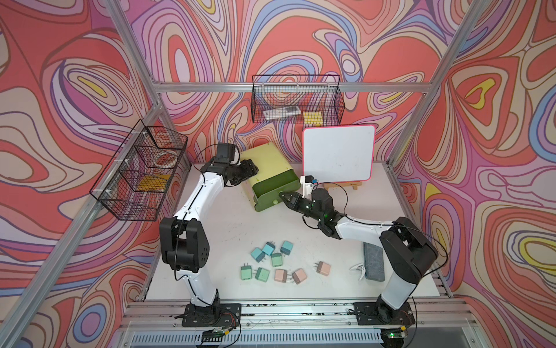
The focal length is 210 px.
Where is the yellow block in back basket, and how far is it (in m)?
(318, 121), 0.847 m
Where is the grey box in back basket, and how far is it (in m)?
(278, 112), 0.901 m
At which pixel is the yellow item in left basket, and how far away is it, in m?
(158, 182), 0.724 m
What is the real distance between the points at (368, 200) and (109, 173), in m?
1.071
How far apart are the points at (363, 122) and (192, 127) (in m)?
0.869
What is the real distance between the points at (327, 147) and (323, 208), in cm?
40.5
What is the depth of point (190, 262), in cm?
49.4
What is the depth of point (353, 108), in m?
1.017
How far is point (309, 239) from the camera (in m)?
0.933
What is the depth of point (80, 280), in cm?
60.6
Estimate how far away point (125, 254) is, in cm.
77.4
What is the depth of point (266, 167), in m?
0.906
